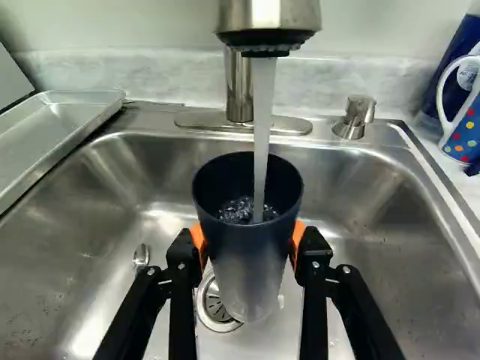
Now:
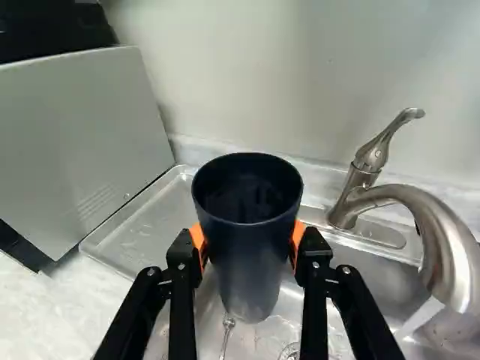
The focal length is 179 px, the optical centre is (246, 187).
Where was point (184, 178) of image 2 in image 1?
[55, 110]
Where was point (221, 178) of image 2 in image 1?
moved
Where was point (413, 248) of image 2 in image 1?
[321, 131]
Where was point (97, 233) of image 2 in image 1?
out of view
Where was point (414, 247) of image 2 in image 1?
[322, 130]
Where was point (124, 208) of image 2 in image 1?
out of view
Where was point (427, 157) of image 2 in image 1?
[327, 16]
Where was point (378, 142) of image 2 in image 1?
out of view
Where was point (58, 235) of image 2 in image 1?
out of view
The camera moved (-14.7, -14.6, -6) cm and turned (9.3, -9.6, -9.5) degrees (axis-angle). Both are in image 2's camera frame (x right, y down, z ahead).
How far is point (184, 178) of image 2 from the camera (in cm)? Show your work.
Same point in image 1: (55, 110)
Lens distortion: too large to triangulate
Depth by eye ~ 55.7 cm
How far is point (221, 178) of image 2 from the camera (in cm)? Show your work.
Same point in image 1: it moved, so can't triangulate
Depth by eye ~ 15.9 cm
